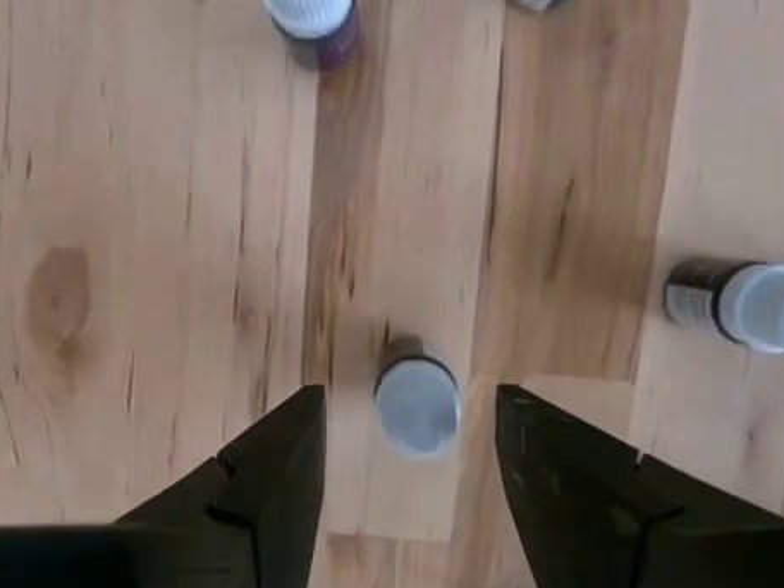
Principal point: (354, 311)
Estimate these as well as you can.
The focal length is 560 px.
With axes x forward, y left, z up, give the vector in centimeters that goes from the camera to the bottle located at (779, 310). (10.8, -8.0, 0.1)
